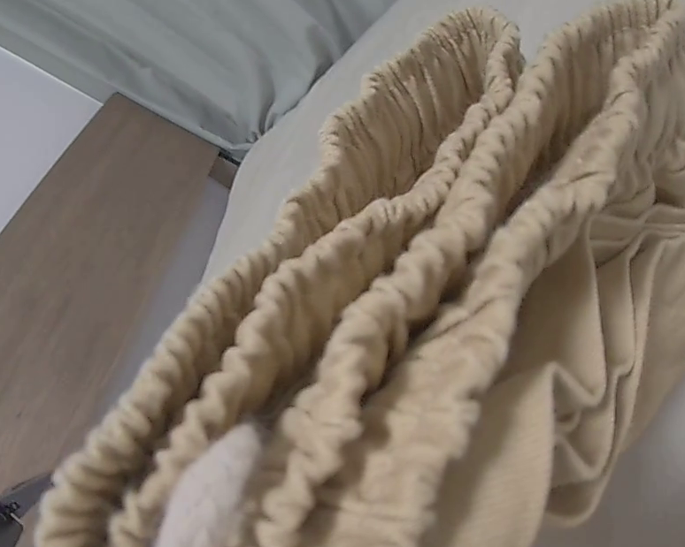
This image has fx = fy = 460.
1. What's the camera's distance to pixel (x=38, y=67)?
Somewhere near 115.5 cm.
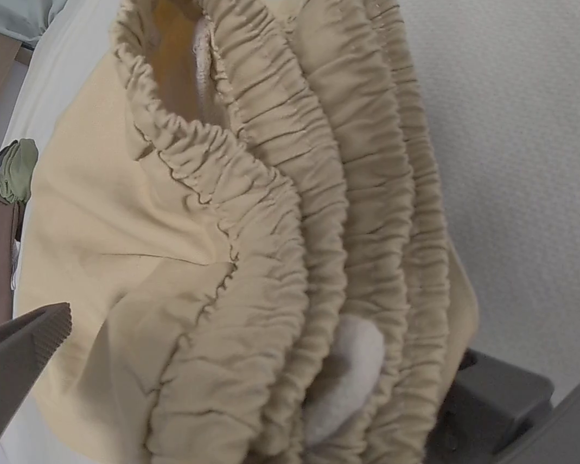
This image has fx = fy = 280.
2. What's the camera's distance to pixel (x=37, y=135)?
Somewhere near 32.7 cm.
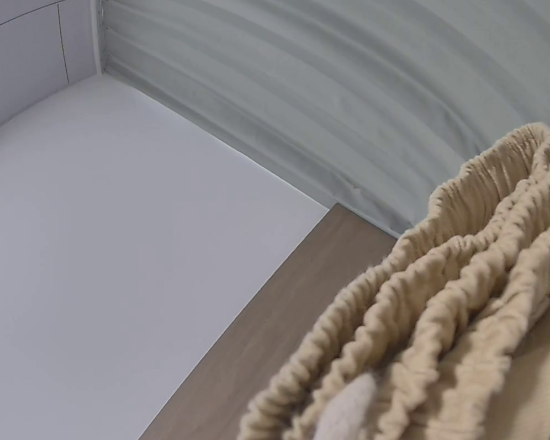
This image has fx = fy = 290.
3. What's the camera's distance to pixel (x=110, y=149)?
Somewhere near 153.5 cm.
